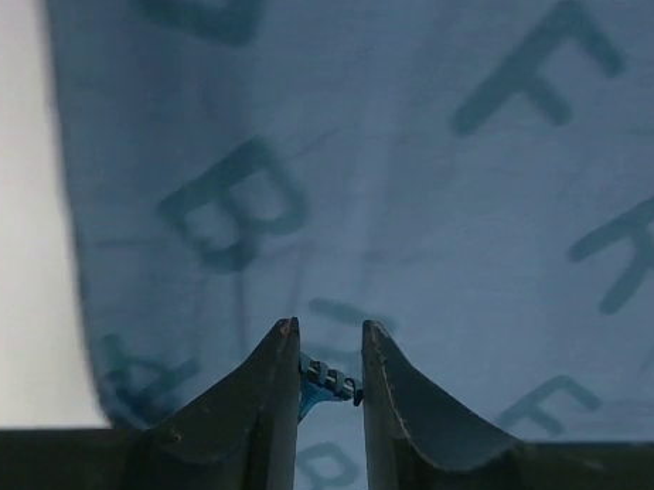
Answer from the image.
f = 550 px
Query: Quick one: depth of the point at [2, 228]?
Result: 230 mm
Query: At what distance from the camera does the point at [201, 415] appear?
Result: 73 mm
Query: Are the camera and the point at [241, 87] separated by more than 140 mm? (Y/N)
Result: Y
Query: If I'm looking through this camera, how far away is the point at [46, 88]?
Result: 200 mm
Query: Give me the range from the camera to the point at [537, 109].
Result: 204 mm
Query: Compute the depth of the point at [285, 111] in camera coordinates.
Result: 205 mm
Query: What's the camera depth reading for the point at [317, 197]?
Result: 223 mm
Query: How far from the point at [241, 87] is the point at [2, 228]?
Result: 120 mm
